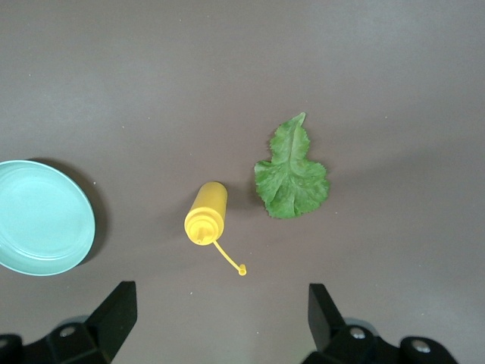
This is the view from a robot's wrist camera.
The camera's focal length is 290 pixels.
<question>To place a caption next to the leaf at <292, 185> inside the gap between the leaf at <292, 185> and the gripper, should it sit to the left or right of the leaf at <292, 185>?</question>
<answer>left</answer>
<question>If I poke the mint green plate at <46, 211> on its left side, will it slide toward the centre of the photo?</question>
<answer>yes</answer>
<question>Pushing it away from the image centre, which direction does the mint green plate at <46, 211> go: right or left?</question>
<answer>left</answer>
